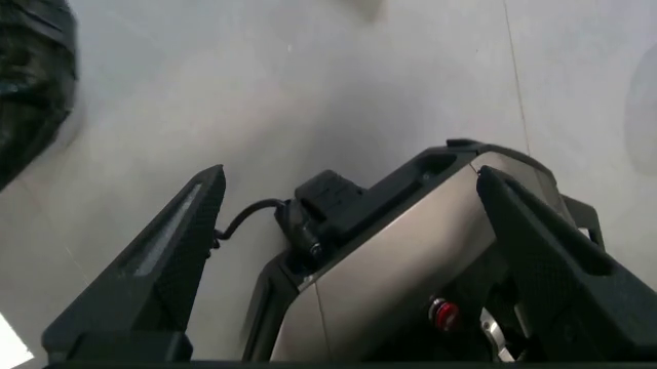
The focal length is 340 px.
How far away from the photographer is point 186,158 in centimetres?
42.4

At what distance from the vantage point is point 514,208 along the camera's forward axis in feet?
0.458

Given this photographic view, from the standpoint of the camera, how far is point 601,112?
68.1 centimetres

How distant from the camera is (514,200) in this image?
0.143 m

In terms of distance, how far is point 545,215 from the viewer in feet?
0.428
